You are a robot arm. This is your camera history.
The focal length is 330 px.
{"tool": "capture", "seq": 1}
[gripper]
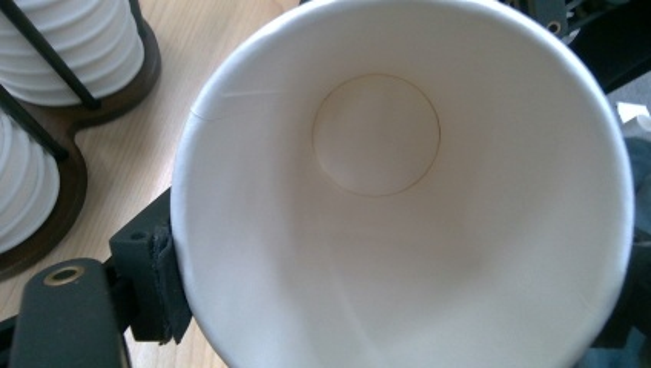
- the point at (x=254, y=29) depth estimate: 0.272 meters
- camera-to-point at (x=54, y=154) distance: 0.185 meters
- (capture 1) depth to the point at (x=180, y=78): 0.242 meters
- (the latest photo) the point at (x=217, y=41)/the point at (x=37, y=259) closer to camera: the point at (x=37, y=259)
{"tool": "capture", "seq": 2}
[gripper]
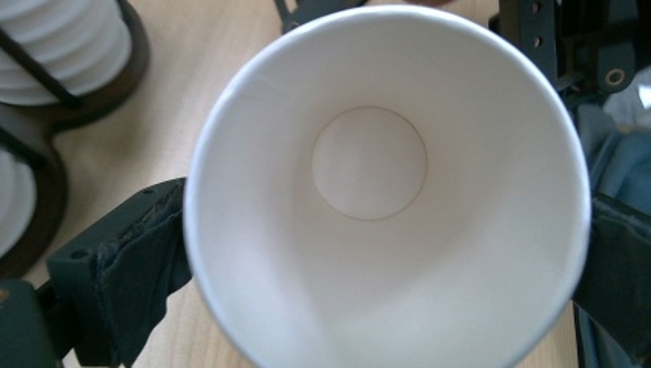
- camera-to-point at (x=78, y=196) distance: 0.181 meters
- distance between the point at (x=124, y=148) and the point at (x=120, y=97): 0.030 meters
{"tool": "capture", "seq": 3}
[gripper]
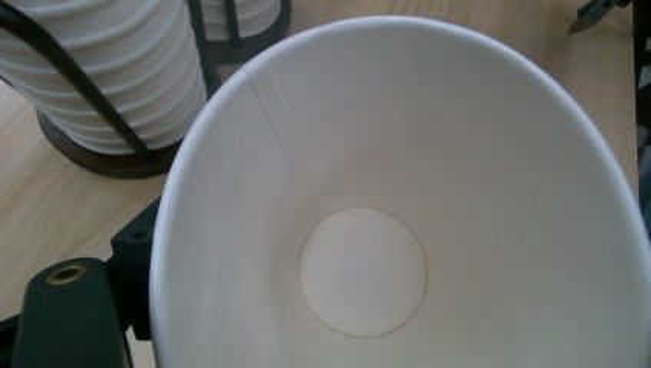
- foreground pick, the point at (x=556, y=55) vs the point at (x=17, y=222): the point at (x=17, y=222)
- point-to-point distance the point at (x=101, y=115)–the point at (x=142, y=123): 0.027 meters
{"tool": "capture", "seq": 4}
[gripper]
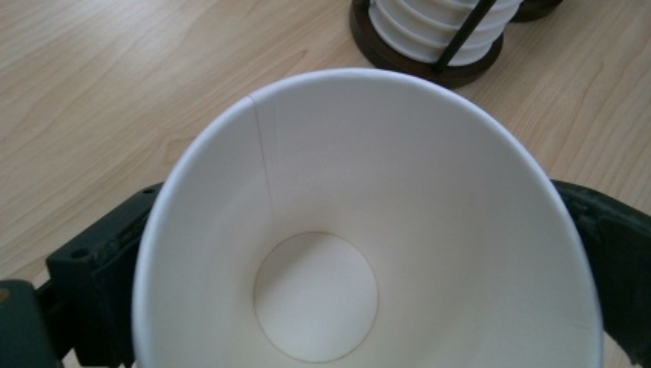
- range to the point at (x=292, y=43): 0.216 meters
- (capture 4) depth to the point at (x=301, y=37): 0.220 meters
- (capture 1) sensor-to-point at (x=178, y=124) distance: 0.229 meters
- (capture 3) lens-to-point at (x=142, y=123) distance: 0.168 meters
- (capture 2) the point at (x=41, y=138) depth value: 0.176 meters
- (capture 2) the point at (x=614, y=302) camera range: 0.054 meters
